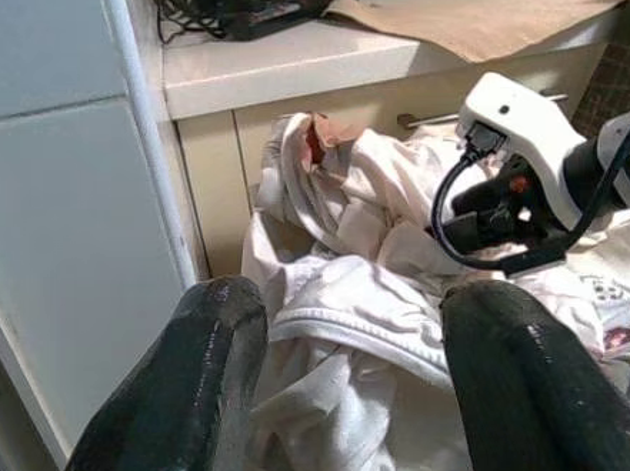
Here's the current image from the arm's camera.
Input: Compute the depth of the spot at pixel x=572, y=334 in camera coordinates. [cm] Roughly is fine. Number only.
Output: 7
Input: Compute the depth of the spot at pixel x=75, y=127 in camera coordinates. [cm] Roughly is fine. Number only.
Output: 25
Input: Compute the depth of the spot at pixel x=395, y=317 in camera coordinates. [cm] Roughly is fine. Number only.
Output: 26
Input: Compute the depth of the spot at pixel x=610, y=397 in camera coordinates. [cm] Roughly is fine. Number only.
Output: 6
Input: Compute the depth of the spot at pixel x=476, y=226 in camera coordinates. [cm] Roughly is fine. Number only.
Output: 32
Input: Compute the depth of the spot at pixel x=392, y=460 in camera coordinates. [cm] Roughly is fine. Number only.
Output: 27
